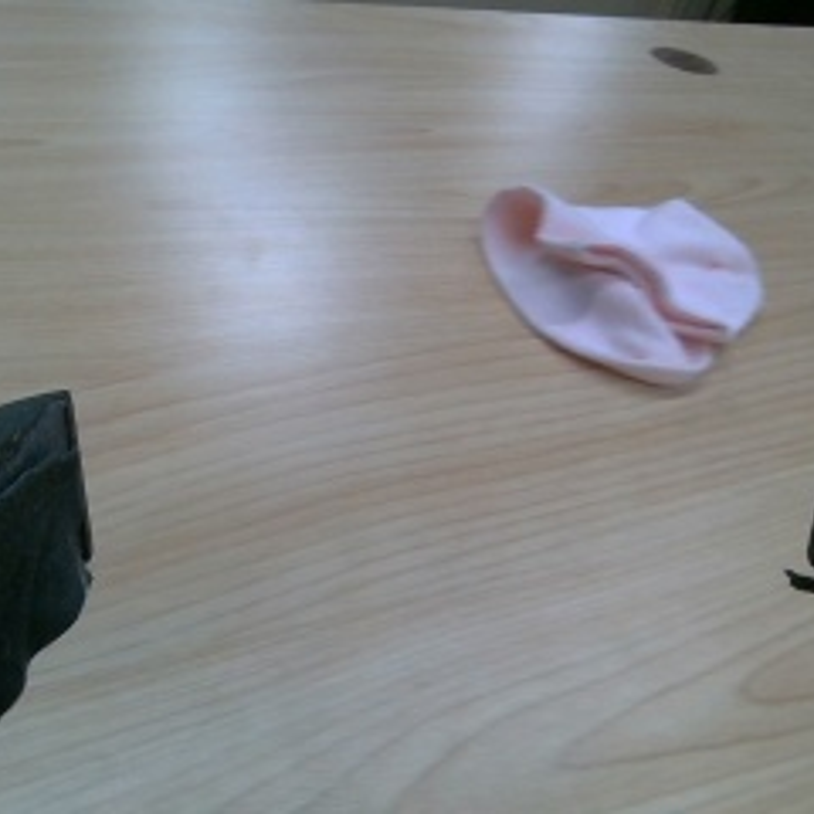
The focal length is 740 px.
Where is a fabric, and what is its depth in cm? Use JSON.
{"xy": [629, 279], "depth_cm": 25.3}
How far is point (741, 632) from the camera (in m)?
0.181
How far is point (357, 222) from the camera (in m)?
0.288
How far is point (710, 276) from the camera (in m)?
0.284
